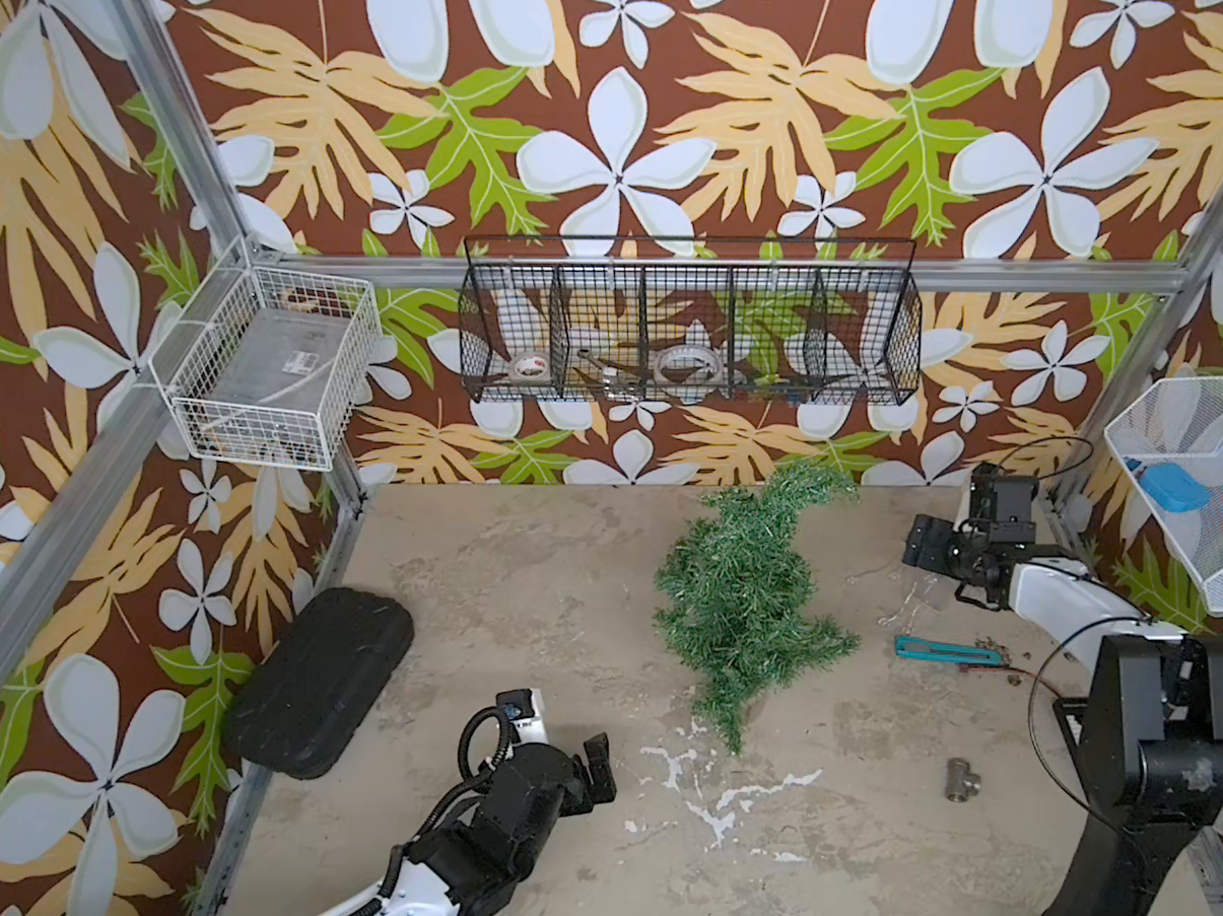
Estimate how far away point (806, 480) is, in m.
0.689
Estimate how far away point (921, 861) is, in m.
0.866
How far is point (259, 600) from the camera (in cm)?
100.5
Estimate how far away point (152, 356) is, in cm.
77.5
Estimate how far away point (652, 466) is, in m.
1.246
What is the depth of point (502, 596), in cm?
110.8
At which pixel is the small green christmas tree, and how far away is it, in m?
(738, 585), 0.701 m
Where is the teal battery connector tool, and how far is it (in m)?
(925, 650), 1.032 m
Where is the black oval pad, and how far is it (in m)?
(295, 711), 0.909 m
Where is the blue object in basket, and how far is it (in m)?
(1170, 484), 0.877 m
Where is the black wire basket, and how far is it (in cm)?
(561, 321), 98.4 cm
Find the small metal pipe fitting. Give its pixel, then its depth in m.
(961, 782), 0.901 m
